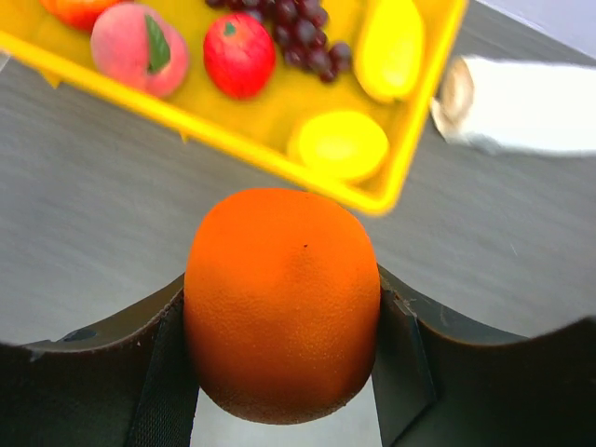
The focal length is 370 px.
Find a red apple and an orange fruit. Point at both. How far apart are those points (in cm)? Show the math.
Red apple: at (239, 53), depth ≈ 30.3 cm
Orange fruit: at (282, 298), depth ≈ 9.4 cm
Gap across the image ≈ 16.8 cm
Depth gap = 30.3 - 9.4 = 20.9 cm
Total distance = √(gap across the image² + depth gap²) = √(16.8² + 20.9²) = 26.8 cm
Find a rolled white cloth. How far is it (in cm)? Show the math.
Pixel: (531, 102)
Opposite edges: (511, 151), (519, 61)
Span in pixels = √((519 - 511)² + (151 - 61)²) = 90 px
Actual span ≈ 8.5 cm
Distance from the camera = focal length × actual span / span in pixels = 370 × 8.5 / 90 = 34.9 cm
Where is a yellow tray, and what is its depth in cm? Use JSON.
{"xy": [233, 144], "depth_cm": 28.7}
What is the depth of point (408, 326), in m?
0.092
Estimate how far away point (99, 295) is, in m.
0.307
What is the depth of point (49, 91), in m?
0.332
